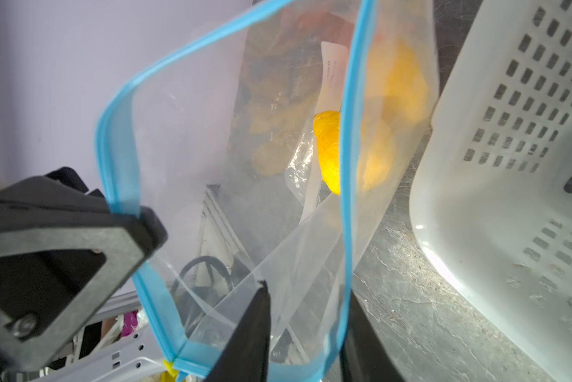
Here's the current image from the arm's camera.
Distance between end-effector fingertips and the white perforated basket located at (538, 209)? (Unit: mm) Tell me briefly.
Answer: The distance from the fingertips to the white perforated basket located at (538, 209) is 166mm.
